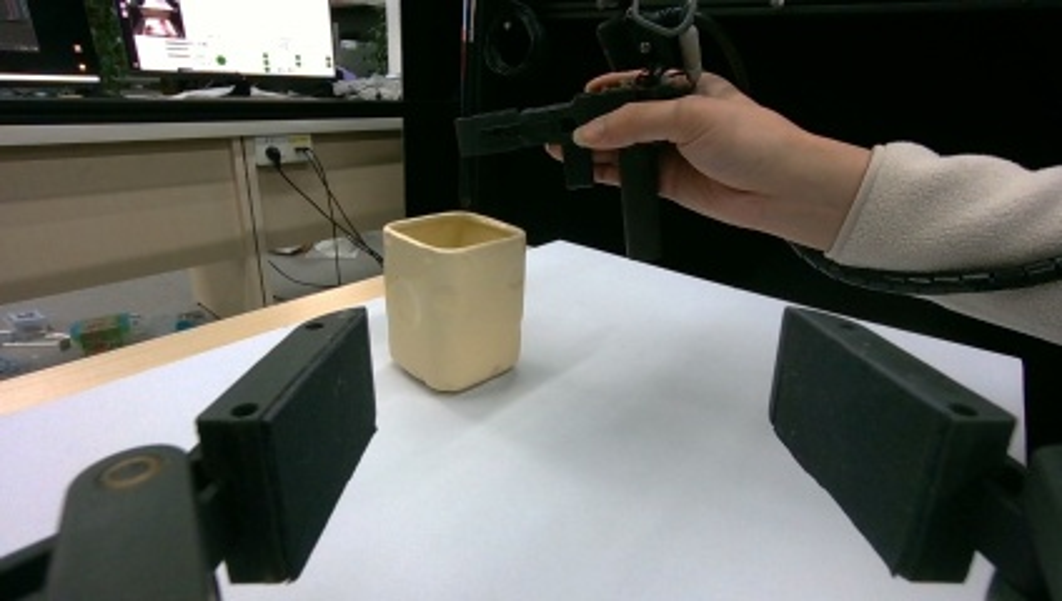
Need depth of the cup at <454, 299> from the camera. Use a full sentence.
From where the picture was taken, the cup at <454, 299> is about 0.350 m away.
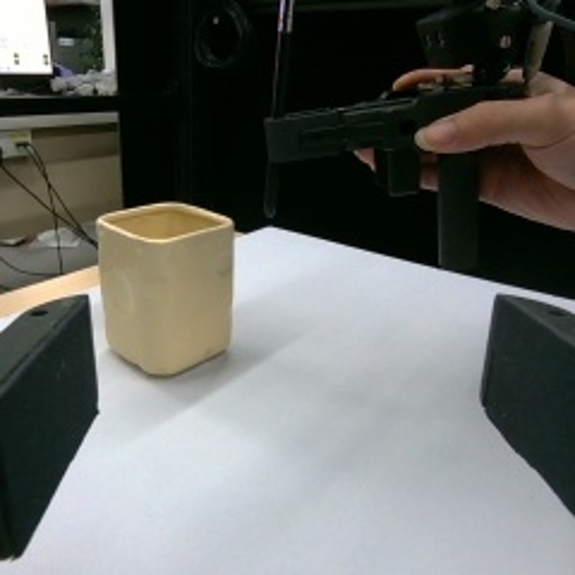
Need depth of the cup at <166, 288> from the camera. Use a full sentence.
From where the picture was taken, the cup at <166, 288> is about 0.349 m away.
